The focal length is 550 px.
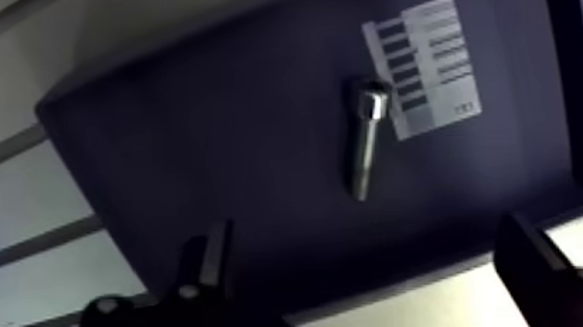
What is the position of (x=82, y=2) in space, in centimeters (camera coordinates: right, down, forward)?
(-7.9, -6.2, 18.9)

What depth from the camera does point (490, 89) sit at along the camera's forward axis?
203 mm

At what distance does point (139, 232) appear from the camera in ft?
0.718

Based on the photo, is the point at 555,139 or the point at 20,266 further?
the point at 20,266

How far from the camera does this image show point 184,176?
21.8cm

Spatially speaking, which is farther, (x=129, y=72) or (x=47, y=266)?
(x=47, y=266)

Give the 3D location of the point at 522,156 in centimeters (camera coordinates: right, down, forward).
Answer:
(9.9, -0.3, 21.7)

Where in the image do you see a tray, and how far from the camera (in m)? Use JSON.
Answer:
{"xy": [241, 153], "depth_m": 0.214}

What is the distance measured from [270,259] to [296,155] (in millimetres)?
53

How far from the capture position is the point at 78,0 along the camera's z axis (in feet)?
0.620

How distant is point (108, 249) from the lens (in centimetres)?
24.7

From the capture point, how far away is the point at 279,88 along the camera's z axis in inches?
7.94

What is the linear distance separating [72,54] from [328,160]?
0.363ft

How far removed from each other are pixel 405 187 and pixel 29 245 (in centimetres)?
18.4

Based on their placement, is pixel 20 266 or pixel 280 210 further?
pixel 20 266

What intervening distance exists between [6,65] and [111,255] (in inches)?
4.04

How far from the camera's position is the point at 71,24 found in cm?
19.3

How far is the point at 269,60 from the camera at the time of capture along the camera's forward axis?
19.7 centimetres
